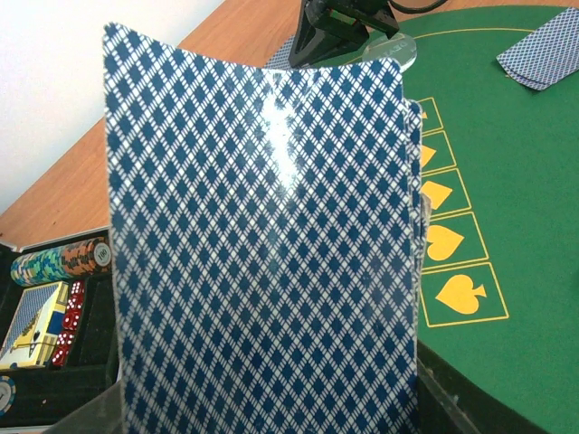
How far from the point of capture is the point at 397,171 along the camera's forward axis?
0.068 m

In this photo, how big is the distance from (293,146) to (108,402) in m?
0.055

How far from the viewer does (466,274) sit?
0.272 meters

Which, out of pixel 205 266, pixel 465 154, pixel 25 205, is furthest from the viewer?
pixel 25 205

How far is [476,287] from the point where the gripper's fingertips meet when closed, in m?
0.222

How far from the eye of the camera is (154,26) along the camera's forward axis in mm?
580

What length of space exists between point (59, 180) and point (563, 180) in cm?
63.9

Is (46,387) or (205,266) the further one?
(46,387)

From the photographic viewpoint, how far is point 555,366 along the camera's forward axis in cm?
22.7

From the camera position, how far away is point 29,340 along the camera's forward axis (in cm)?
37.5

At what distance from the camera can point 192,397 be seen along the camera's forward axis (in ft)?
0.201

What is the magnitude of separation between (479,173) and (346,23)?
0.176m

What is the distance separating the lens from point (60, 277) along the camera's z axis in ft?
1.321

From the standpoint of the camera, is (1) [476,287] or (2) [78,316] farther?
(2) [78,316]

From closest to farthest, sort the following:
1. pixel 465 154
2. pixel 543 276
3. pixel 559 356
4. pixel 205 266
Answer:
1. pixel 205 266
2. pixel 559 356
3. pixel 543 276
4. pixel 465 154

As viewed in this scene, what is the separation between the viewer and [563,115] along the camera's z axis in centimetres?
30.0

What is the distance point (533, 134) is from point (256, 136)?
12.85 inches

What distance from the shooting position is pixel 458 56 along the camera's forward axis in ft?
1.214

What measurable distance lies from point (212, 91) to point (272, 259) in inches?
1.30

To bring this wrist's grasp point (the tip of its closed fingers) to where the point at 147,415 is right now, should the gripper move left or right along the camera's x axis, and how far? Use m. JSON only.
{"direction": "left", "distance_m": 0.024}

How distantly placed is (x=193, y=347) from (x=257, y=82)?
51mm

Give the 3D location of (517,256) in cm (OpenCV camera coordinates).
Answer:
(17.5, 2.9, 26.4)

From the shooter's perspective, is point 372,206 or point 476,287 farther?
point 476,287

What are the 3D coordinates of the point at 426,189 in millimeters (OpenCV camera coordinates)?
(125, -26, 316)

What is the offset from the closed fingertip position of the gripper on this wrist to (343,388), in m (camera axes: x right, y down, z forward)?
(0.009, -0.004, -0.031)

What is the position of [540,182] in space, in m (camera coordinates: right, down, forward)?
(0.205, -0.029, 0.282)

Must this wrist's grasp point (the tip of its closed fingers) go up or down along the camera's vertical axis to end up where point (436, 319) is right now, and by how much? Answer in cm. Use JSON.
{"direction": "down", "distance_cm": 4.2}
